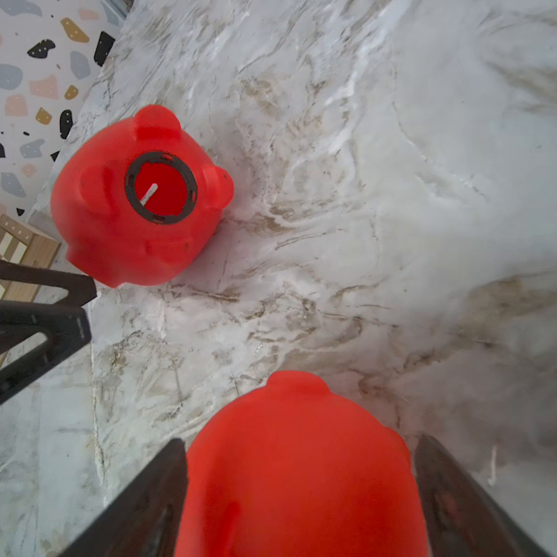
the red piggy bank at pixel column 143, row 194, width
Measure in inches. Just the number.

4.4

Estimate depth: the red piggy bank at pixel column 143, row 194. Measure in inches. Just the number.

8.2

